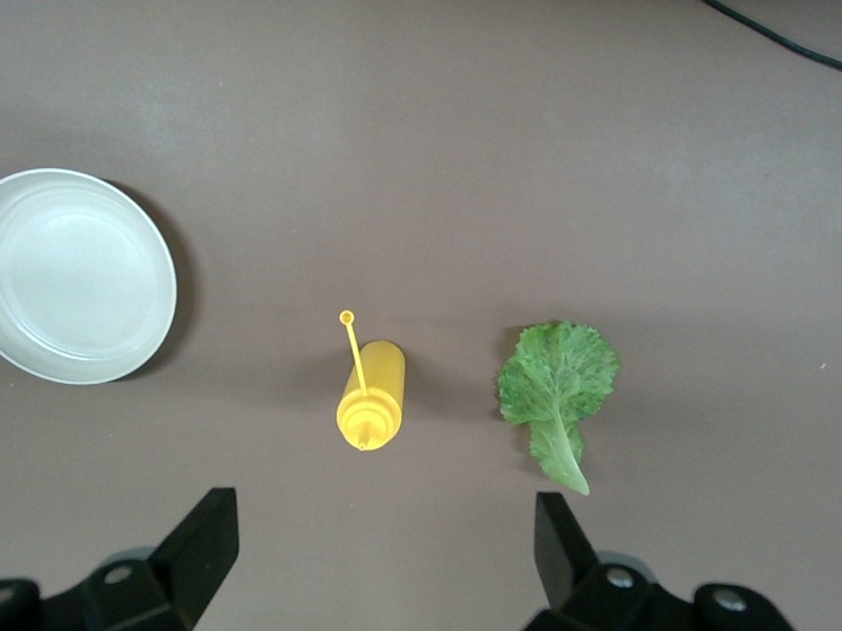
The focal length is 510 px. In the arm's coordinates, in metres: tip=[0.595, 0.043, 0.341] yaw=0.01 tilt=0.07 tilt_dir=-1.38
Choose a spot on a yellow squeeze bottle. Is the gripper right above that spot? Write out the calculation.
Yellow squeeze bottle: pixel (370, 413)
Going straight down, the gripper lands at: (405, 316)
Offset right in the image ≈ -0.024 m
Offset up in the image ≈ -0.044 m
Image right, in the arm's axes = (cos(yaw), sin(yaw)) = (cos(0.01), sin(0.01)) = (1.000, 0.010)
Image up, in the arm's axes = (-sin(yaw), cos(yaw)) = (-0.010, 1.000)
Move = offset right * image right + offset up * image up = -0.024 * (1.000, 0.010) + (-0.044) * (-0.010, 1.000) = (-0.024, -0.044) m
Goal = tip + move = (0.595, 0.043) + (-0.024, -0.044) = (0.571, -0.001) m
Distance to move = sqrt((-0.024)^2 + (-0.044)^2) = 0.050 m
Lined up (within 0.02 m)? 0.050 >= 0.02, so no
